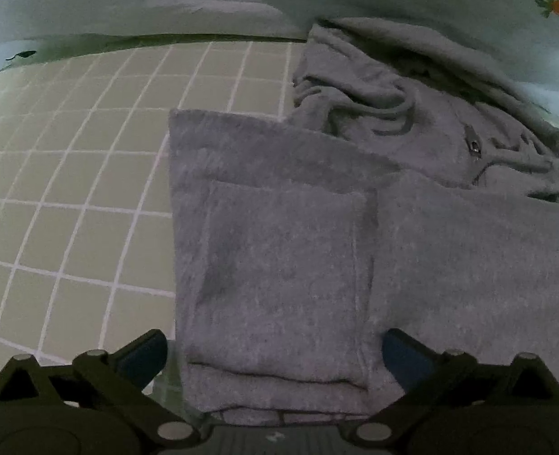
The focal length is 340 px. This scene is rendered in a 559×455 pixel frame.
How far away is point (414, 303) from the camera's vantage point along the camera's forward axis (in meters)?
0.15

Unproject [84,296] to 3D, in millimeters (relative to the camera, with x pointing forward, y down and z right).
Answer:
(155, 35, -105)

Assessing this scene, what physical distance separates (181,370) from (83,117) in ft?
0.69

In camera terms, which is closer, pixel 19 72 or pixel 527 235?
pixel 527 235

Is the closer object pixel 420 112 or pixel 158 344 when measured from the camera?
pixel 158 344

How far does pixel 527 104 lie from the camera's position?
255 millimetres

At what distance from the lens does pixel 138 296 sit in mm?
158

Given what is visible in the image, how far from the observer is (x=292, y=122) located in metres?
0.20

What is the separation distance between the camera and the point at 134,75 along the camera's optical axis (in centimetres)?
25.3

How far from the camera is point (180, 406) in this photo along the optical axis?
0.13 meters

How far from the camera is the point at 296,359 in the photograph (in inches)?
5.33

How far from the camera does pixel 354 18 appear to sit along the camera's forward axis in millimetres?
259

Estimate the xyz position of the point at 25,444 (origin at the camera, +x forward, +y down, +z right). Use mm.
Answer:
(41, 41, -50)

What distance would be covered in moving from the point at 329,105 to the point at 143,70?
173 mm

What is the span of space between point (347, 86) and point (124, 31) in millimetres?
225

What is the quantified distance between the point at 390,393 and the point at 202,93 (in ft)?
0.78

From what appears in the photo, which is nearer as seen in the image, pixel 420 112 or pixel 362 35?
pixel 420 112

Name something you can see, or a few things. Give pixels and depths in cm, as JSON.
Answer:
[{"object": "green checked sheet", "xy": [49, 204], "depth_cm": 18.1}, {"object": "grey zip hoodie", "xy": [477, 268], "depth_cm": 16.3}]
